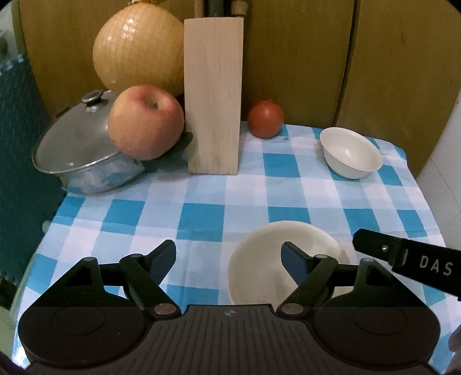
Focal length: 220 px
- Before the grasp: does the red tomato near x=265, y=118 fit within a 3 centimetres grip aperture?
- no
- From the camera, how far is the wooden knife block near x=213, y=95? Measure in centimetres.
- 24.2 centimetres
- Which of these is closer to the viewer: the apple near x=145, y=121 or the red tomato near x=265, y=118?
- the apple
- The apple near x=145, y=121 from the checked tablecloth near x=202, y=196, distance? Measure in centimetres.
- 12.7 centimetres
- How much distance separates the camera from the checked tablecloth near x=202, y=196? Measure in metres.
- 0.271 metres
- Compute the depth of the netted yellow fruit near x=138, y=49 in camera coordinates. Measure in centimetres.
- 20.4 centimetres
